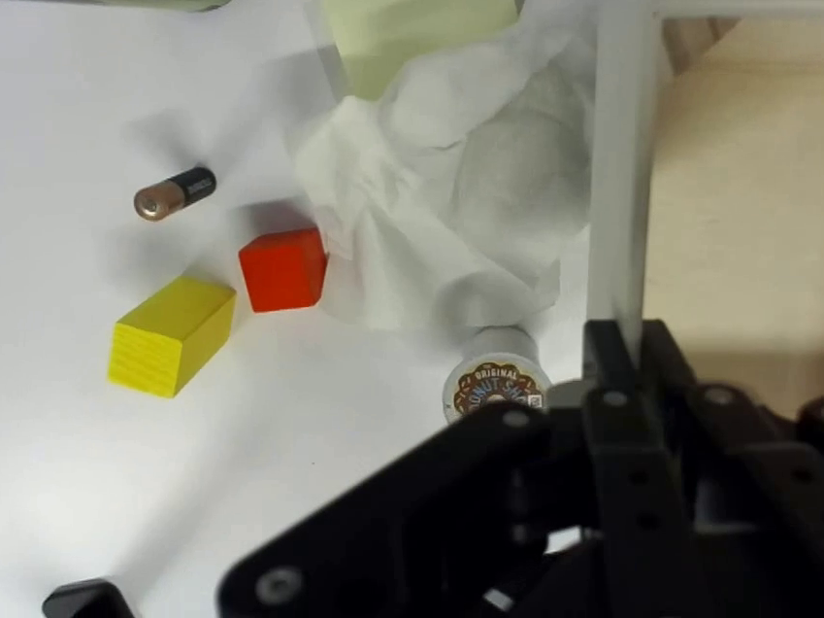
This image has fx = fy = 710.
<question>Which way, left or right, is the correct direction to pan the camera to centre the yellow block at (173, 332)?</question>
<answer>left</answer>
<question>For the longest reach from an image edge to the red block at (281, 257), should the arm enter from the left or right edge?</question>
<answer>right</answer>
